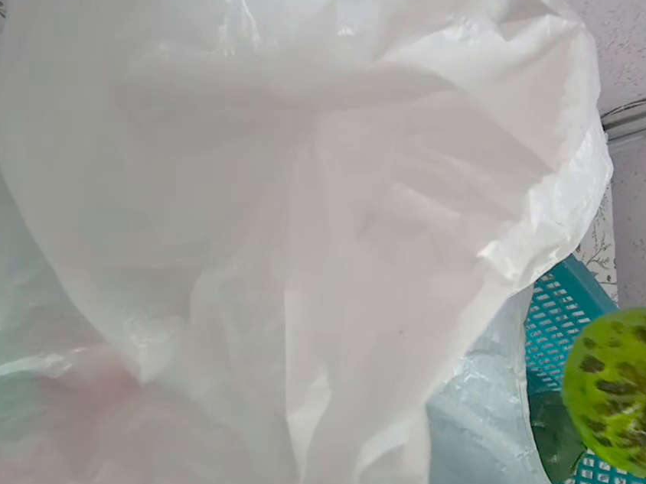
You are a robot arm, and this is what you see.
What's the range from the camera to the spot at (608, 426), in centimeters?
Close to 24.7 centimeters.
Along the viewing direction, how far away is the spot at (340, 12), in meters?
Maybe 0.129 meters.
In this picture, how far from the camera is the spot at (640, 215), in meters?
Maybe 0.719 meters.
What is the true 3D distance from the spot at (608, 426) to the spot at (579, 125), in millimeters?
Approximately 182 millimeters.
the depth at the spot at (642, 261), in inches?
Estimated at 27.8 inches.
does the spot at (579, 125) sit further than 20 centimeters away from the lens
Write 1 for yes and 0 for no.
0
